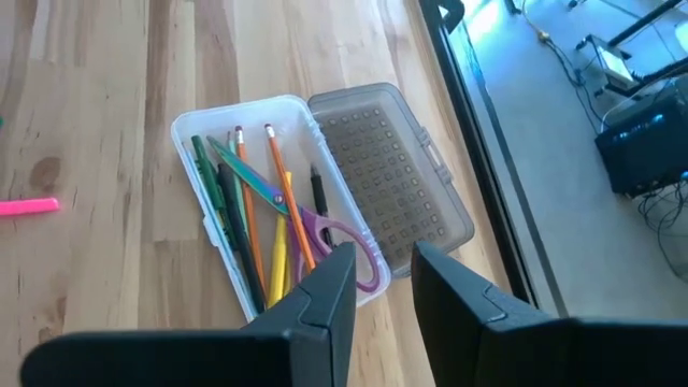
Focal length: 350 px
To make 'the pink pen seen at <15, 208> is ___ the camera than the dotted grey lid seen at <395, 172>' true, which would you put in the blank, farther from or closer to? closer to
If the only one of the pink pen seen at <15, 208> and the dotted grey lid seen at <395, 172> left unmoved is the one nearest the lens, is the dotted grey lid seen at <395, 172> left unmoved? no
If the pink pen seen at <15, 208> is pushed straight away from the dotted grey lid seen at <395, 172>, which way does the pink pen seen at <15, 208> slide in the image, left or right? left
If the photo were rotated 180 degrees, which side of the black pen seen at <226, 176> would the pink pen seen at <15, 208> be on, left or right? right
